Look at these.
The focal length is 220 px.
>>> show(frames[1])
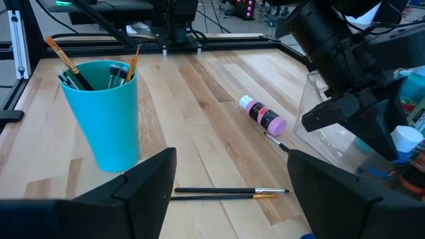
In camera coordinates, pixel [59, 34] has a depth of 625 mm.
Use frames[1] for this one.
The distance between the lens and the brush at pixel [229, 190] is 282 mm.
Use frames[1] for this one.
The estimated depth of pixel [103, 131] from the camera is 245 mm.
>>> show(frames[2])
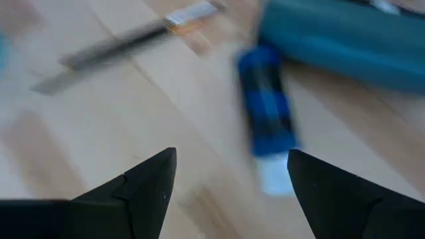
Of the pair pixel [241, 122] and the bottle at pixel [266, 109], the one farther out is pixel [241, 122].
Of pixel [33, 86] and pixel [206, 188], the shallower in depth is pixel [206, 188].
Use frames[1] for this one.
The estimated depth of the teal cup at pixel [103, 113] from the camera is 229 mm.
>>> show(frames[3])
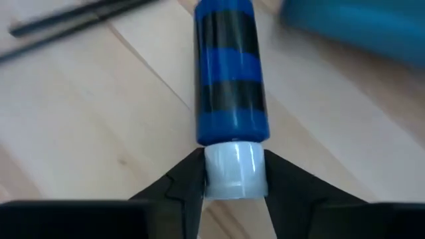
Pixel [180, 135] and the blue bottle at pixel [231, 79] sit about 50 mm from each other.
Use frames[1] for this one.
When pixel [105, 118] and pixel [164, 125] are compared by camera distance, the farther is pixel [164, 125].
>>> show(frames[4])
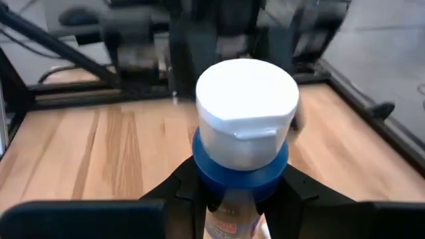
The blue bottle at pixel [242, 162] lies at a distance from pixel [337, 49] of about 3118 mm.
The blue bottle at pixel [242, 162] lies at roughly 65 mm from the camera.
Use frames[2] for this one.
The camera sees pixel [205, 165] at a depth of 166 mm.
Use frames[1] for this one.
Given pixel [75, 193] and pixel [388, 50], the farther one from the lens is pixel [75, 193].
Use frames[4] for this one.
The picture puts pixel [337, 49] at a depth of 2639 mm.
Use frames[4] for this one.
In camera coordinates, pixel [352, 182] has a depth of 376 mm.
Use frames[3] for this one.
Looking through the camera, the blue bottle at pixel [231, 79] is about 96 mm away.
